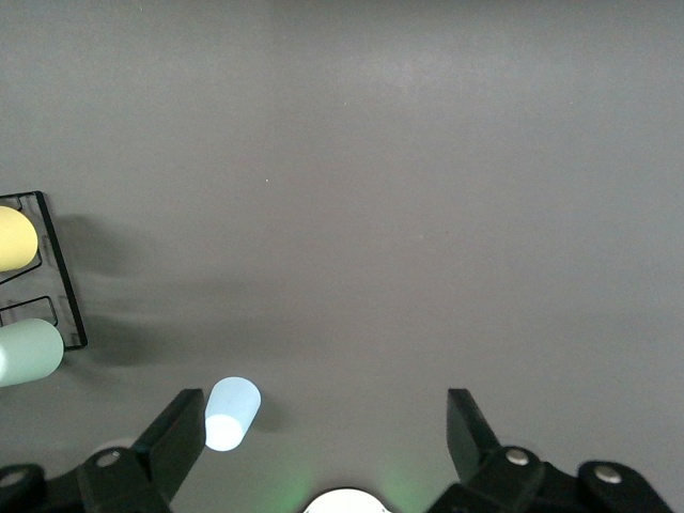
Give me the depth of pixel [499, 48]. I need it in centimetres. 51.4
If I'm looking through this camera, how far away is pixel [98, 495] in centimetres? 9.0
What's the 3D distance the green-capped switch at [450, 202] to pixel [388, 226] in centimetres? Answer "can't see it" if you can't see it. can't see it
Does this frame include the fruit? No.
